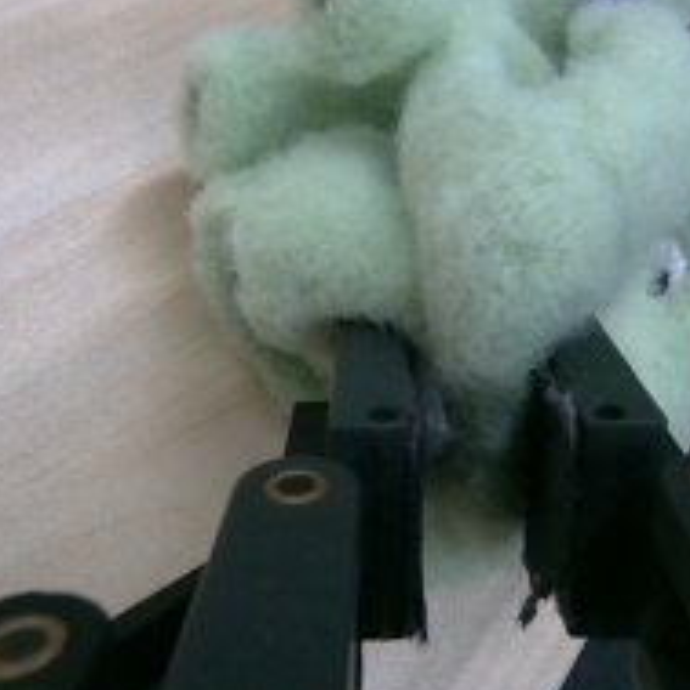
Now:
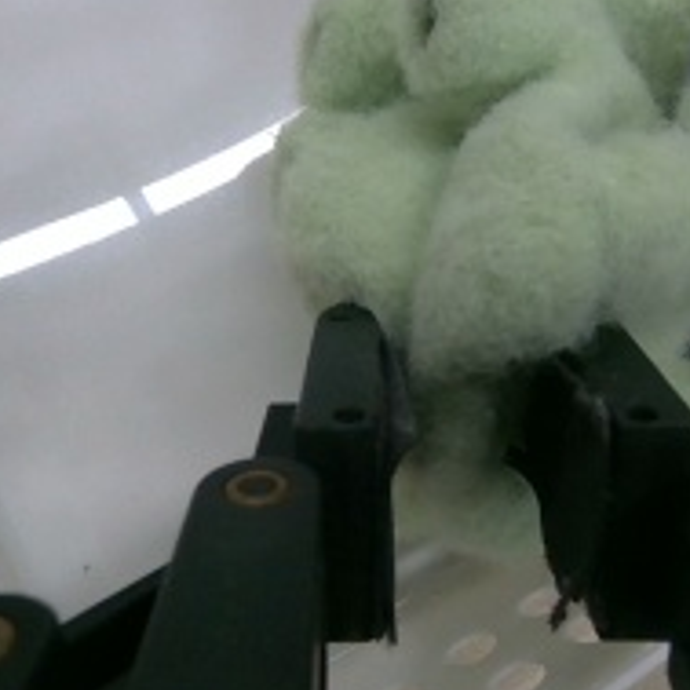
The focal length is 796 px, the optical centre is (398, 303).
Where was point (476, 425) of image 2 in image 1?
moved
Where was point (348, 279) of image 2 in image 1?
moved
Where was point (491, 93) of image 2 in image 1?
moved
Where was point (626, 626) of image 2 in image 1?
on the gripper
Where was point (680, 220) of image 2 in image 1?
moved
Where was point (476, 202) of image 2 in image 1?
moved
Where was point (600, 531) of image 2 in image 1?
on the gripper
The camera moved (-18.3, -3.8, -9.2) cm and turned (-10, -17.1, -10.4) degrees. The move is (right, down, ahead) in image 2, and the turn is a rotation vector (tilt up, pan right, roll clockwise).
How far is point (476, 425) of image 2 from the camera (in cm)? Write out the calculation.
Same point in image 1: it moved, so can't triangulate
Depth by eye ≈ 9.1 cm
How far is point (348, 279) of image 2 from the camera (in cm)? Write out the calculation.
Same point in image 1: it moved, so can't triangulate
Depth by eye ≈ 9.2 cm
